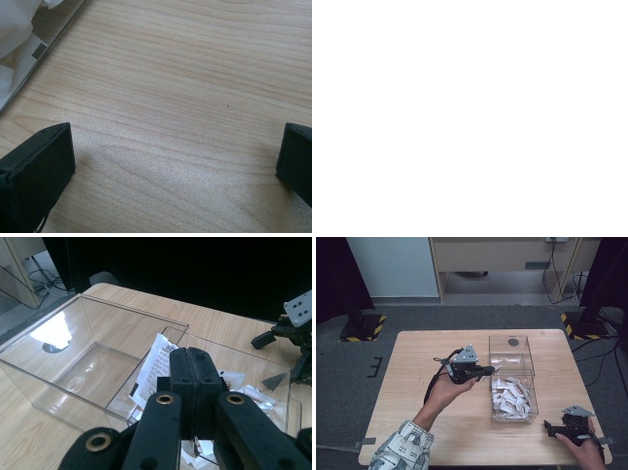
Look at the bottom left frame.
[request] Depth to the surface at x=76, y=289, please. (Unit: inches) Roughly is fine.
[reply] 58 in or so.
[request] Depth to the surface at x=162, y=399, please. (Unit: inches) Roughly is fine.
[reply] 3 in or so.
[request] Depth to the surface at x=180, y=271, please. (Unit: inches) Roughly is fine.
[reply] 42 in or so.
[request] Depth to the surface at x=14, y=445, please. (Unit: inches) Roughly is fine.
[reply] 11 in or so.
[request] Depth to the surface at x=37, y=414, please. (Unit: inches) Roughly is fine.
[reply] 12 in or so.
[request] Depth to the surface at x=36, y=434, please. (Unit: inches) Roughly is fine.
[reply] 12 in or so.
